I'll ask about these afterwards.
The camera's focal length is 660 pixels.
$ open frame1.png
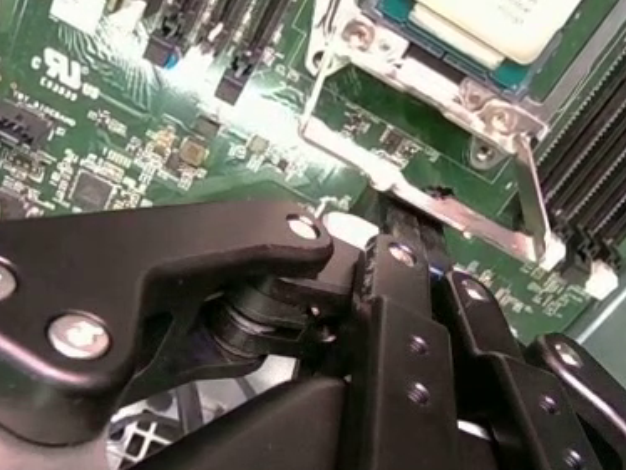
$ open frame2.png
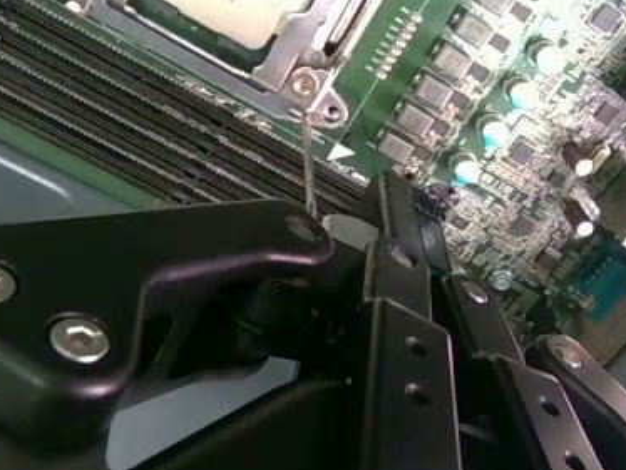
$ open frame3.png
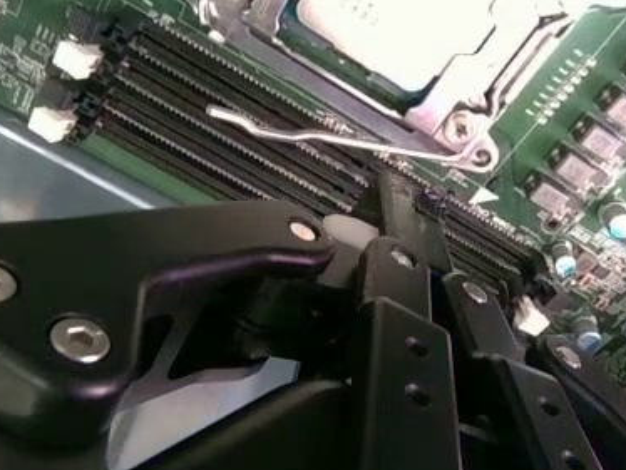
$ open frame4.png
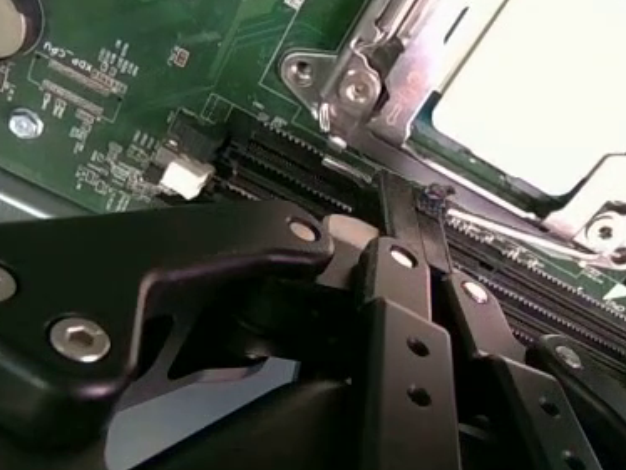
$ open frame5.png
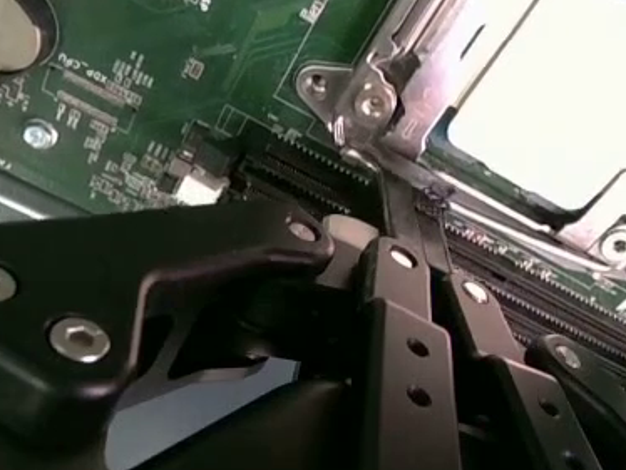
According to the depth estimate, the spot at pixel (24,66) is 15.0 cm from the camera.
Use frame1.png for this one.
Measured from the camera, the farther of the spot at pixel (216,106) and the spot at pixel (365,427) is the spot at pixel (216,106).
